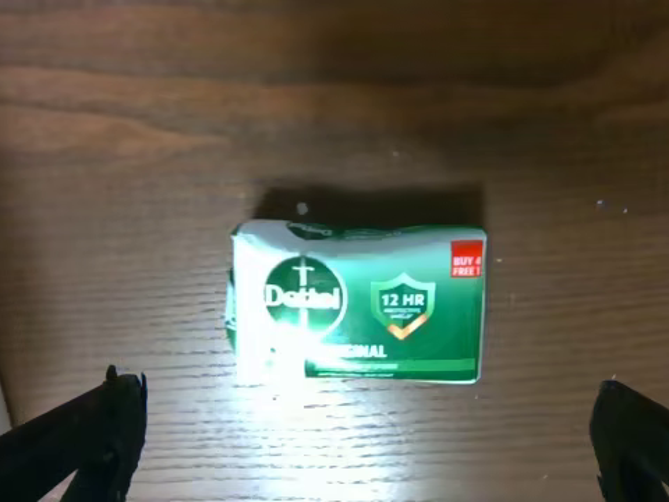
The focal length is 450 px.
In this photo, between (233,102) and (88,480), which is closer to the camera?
(88,480)

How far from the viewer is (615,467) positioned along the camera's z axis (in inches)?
3.26

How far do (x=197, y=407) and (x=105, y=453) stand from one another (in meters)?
0.11

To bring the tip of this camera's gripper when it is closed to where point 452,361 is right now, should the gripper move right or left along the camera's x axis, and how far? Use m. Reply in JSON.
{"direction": "right", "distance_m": 0.034}

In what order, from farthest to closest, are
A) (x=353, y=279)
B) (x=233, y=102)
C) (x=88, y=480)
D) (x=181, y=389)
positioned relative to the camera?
(x=181, y=389) → (x=233, y=102) → (x=353, y=279) → (x=88, y=480)

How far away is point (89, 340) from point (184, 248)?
2.23 inches

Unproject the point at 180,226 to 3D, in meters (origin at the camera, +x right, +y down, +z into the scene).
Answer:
(-0.060, -0.010, 0.181)

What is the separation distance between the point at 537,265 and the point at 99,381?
18.6cm

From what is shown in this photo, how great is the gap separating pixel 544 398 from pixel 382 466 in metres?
0.07

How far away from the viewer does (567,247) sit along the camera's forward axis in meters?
0.17

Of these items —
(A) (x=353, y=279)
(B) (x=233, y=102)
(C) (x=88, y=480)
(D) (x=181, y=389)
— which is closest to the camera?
(C) (x=88, y=480)

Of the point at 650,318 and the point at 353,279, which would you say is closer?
the point at 353,279

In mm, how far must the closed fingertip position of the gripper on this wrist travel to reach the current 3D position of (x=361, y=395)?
98

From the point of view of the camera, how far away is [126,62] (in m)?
0.17

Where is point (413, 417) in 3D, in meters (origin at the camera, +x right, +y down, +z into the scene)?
(0.034, 0.070, 0.189)

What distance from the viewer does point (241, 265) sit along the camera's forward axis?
6.04 inches

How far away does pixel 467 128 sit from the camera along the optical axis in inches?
6.57

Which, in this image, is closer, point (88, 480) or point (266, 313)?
point (88, 480)

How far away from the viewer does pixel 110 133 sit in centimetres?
17.6

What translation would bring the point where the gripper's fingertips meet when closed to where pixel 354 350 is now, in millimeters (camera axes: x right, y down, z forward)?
(0, -1, 59)

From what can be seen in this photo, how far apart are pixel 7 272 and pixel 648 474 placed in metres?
0.22

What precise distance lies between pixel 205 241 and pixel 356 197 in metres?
0.06

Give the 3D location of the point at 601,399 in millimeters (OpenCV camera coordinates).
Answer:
(55, 31, 89)

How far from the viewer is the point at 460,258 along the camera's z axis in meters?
0.15

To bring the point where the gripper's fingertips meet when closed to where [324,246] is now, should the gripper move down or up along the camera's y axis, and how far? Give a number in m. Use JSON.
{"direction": "up", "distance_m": 0.036}

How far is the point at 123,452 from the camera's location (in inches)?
3.60

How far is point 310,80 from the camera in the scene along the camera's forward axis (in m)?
0.17
